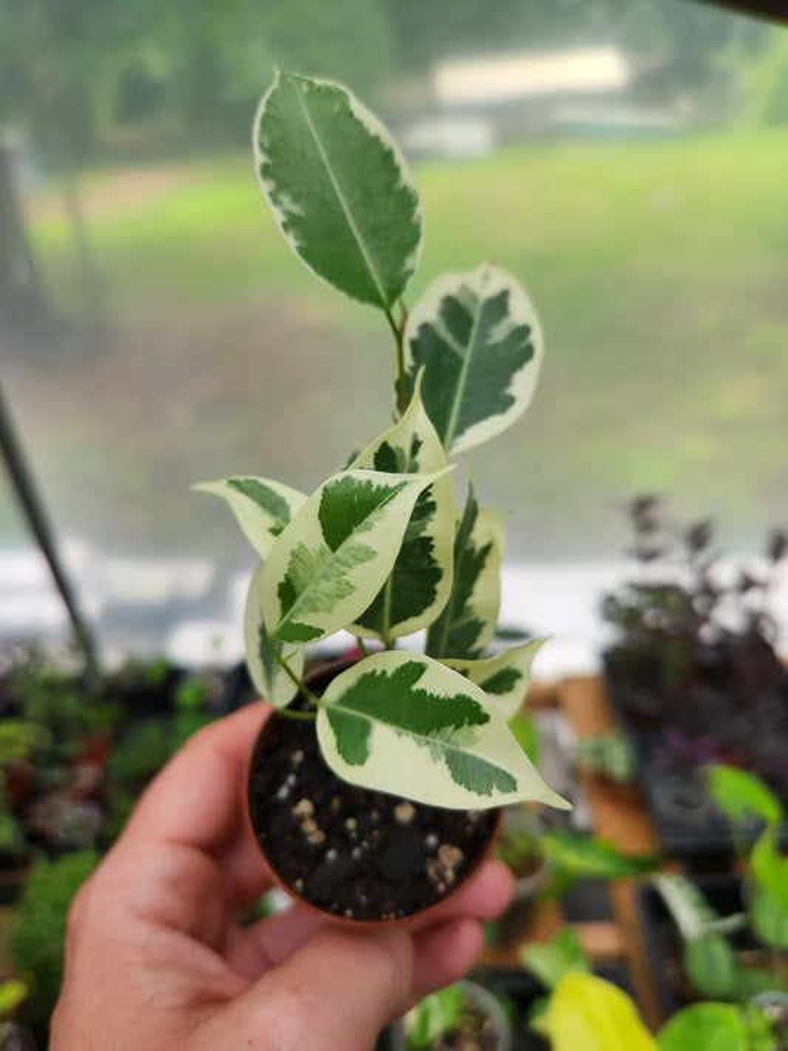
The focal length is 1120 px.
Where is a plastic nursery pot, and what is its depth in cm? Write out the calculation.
Pixel: (354, 830)
Endpoints: (250, 767), (454, 892)
Size in the image = sqrt((454 - 250)**2 + (892 - 767)**2) = 239 px
Real size ~ 5.1 cm
Distance = focal length * real size / size in the image = 1120 * 5.1 / 239 = 23.9 cm
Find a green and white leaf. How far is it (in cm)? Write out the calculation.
Pixel: (422, 534)
Endpoints: (407, 634), (416, 389)
Size in the image = sqrt((416 - 407)**2 + (634 - 389)**2) = 245 px
Real size ~ 4.4 cm
Distance = focal length * real size / size in the image = 1120 * 4.4 / 245 = 20.1 cm
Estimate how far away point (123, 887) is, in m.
0.25
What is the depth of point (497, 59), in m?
0.31
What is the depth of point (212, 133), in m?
0.33
